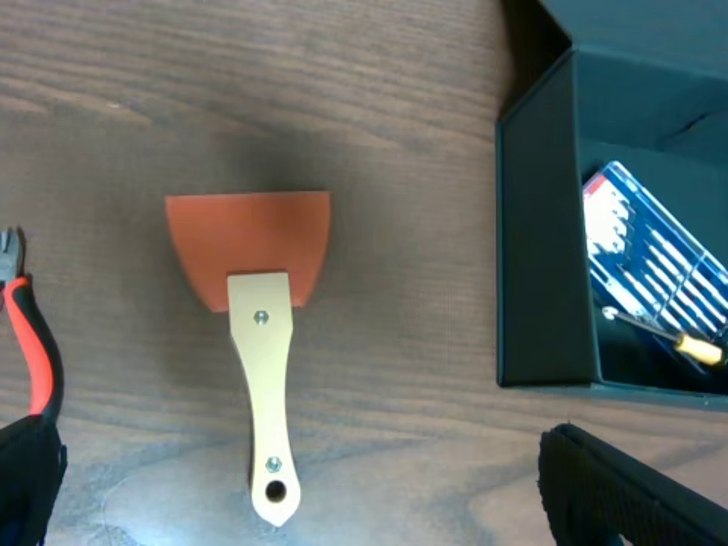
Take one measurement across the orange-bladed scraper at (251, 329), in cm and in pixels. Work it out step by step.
Physical size ≈ 17.1 cm
Endpoints: (247, 195), (258, 513)
Size in the image = √((258 - 247)² + (513 - 195)²) = 318 px
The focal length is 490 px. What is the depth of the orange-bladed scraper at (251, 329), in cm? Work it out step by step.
Depth = focal length × physical size / size in the image = 490 × 17.1 / 318 = 26.3 cm
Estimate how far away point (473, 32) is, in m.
0.357
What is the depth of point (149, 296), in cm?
27.5
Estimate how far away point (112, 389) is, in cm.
26.0
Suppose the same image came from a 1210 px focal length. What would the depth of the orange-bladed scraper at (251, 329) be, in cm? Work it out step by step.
Depth = focal length × physical size / size in the image = 1210 × 17.1 / 318 = 65.1 cm
